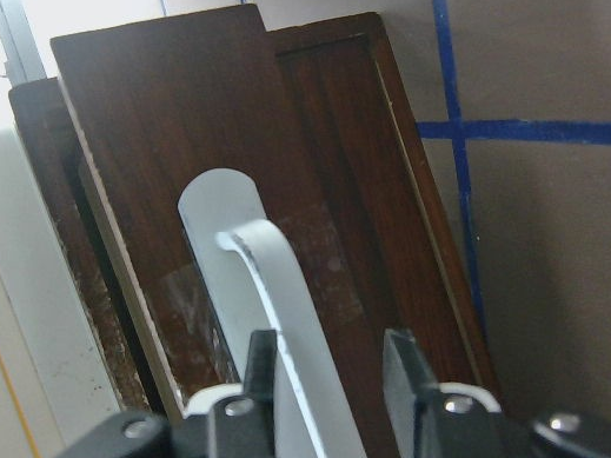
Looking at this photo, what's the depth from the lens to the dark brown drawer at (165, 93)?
20.0cm
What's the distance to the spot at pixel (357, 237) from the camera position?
30.6cm
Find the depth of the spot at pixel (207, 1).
52.8cm
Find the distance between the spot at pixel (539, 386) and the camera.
31.1cm
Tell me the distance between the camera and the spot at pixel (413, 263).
31.8cm
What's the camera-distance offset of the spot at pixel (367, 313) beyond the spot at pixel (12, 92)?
6.5cm
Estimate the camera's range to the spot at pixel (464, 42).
27.1cm
